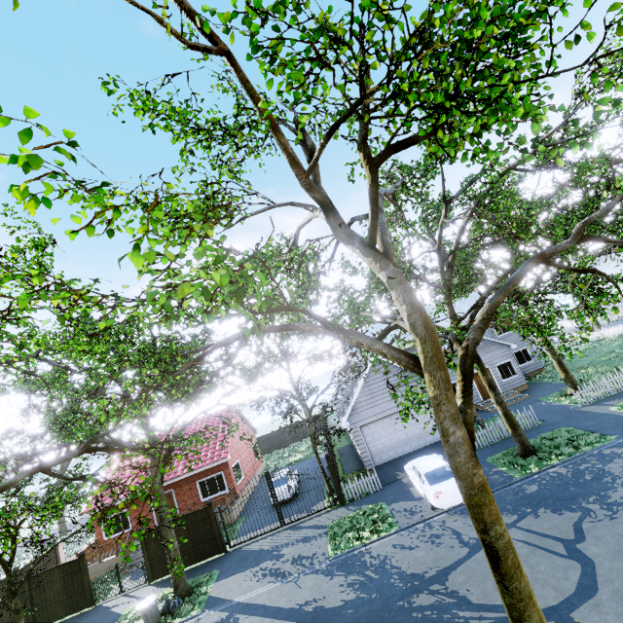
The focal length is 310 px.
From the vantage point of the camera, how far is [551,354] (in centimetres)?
1986

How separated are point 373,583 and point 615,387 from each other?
1784 cm

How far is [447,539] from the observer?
10898 mm

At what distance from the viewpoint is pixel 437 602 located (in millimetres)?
8523

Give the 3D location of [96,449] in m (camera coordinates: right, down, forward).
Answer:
(-5.93, 3.81, 8.61)

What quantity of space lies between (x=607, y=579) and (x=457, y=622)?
3.68 meters

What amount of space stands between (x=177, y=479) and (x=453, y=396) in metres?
22.6

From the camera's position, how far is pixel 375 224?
5.67m

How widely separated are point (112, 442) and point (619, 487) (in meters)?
20.8

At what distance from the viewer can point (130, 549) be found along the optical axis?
5836mm

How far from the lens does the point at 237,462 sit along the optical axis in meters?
24.1

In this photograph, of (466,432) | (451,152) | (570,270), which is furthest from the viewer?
(570,270)

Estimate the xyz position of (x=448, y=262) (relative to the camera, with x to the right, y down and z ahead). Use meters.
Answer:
(6.90, -2.48, 15.71)

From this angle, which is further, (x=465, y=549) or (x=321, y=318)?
(x=465, y=549)

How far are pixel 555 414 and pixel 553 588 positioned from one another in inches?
503

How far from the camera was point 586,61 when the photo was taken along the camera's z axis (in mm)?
3727

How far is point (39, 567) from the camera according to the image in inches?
778

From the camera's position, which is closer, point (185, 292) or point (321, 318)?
point (185, 292)

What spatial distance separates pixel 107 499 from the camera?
2156 cm

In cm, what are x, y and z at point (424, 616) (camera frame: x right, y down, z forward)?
(300, 807, 823)

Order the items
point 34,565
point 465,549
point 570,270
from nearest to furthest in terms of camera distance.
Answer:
point 570,270
point 465,549
point 34,565

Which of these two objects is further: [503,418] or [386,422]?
[386,422]

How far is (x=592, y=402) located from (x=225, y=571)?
829 inches
